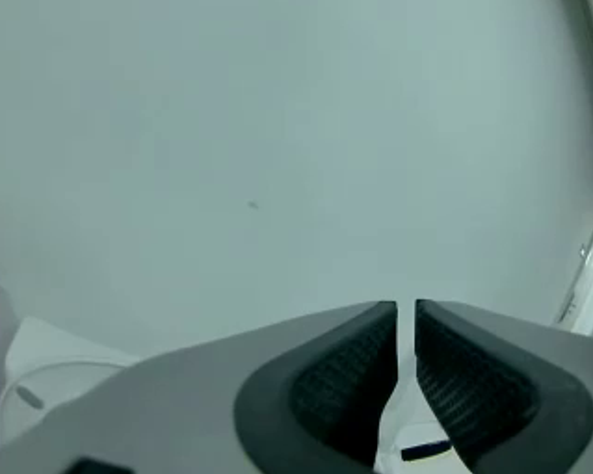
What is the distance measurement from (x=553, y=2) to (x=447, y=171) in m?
1.045

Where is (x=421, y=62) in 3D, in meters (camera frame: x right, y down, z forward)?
(0.294, -0.445, 0.576)

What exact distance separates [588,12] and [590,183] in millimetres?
1242

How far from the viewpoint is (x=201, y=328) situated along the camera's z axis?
26.53 inches

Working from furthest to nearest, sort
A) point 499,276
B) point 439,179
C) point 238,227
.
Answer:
point 499,276 → point 439,179 → point 238,227

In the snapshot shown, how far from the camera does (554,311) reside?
1691 millimetres

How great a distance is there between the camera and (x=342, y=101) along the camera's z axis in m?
0.567

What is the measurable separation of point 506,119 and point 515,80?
164mm

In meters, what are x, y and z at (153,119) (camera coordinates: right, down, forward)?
(-0.264, -0.189, 0.487)

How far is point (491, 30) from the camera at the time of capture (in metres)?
0.587

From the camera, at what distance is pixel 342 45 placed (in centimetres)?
51.4

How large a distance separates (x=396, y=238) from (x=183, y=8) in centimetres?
72.9

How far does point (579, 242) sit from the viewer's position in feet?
4.866

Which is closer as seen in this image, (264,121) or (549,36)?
(264,121)

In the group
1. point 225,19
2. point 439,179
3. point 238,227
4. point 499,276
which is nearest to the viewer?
point 225,19

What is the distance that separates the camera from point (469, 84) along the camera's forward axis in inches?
25.43

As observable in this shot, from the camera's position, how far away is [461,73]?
62.1cm

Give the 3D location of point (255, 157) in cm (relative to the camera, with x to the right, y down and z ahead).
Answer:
(-8.5, -15.3, 56.5)

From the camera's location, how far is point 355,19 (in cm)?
49.5

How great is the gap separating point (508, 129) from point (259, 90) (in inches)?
34.84

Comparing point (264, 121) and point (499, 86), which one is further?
point (499, 86)

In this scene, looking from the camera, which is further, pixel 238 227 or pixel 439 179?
pixel 439 179

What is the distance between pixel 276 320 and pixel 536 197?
123.7 cm
